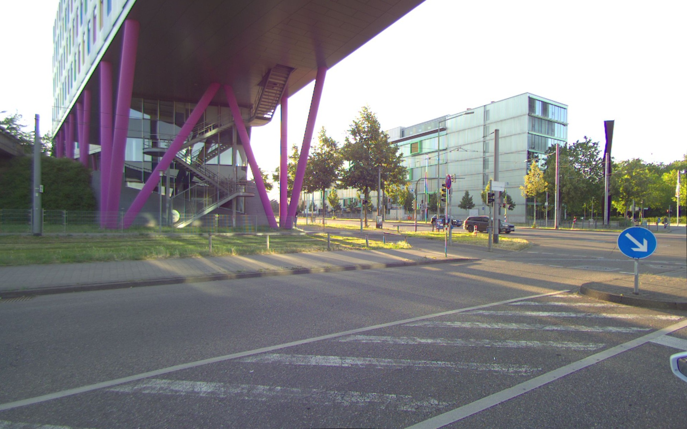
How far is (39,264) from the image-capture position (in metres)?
9.19

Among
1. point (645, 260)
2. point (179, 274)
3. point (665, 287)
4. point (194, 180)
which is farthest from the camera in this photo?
point (194, 180)

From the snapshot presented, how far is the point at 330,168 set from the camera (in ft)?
158

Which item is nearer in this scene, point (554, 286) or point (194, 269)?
point (554, 286)

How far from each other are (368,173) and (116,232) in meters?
23.7

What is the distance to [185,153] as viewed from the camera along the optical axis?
35.3m

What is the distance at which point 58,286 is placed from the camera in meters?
7.23

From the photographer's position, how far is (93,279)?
305 inches

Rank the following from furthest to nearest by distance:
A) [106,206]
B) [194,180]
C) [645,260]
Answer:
[194,180]
[106,206]
[645,260]

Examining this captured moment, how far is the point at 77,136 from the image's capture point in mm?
34298

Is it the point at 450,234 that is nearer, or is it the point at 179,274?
the point at 179,274

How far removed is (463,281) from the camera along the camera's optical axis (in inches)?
337

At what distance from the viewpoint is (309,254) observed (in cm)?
1254

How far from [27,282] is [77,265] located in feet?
6.76

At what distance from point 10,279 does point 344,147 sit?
3578 centimetres

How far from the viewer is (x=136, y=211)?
102ft

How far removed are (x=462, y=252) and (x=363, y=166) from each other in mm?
22767

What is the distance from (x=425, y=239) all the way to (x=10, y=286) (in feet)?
60.4

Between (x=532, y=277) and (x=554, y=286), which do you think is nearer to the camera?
(x=554, y=286)

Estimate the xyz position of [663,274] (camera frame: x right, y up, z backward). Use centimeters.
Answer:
(794, -137, -880)

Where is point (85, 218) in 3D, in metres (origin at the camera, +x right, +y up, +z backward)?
(-20.77, -0.15, -28.10)

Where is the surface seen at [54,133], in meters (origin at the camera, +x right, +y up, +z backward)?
(-41.83, 11.46, -50.53)

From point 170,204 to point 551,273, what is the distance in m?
27.6
